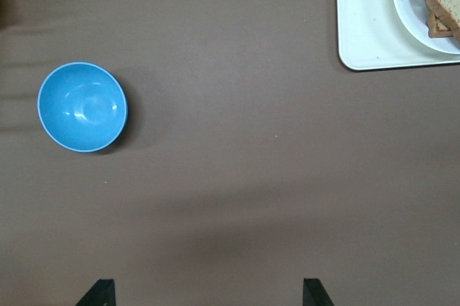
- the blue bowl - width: 131mm
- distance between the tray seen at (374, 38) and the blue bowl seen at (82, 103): 490mm
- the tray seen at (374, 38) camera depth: 519mm
